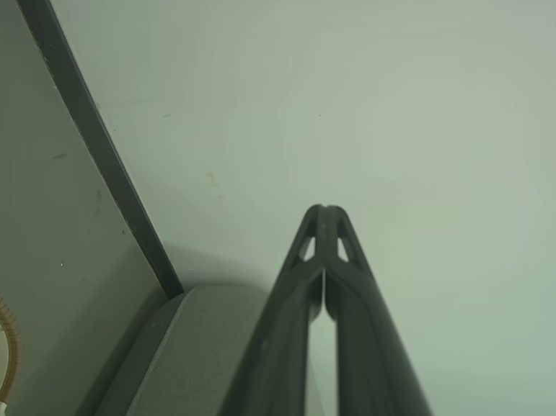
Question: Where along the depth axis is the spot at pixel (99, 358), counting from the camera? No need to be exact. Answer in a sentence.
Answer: In this image, the depth of the spot at pixel (99, 358) is roughly 27 inches.

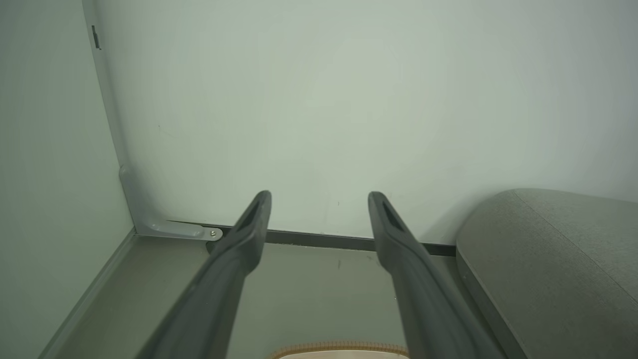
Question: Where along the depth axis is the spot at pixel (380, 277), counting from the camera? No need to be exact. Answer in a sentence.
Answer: In this image, the depth of the spot at pixel (380, 277) is roughly 28 inches.

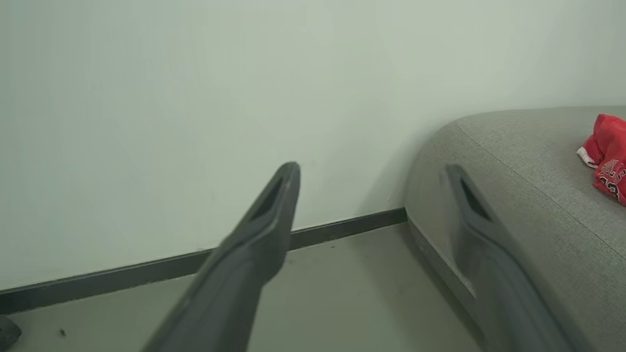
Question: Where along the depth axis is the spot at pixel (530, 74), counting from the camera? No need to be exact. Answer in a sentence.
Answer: In this image, the depth of the spot at pixel (530, 74) is roughly 28 inches.

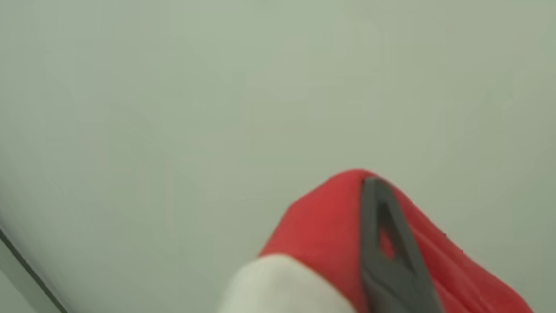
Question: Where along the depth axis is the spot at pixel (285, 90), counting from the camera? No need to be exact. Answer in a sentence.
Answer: In this image, the depth of the spot at pixel (285, 90) is roughly 23 inches.

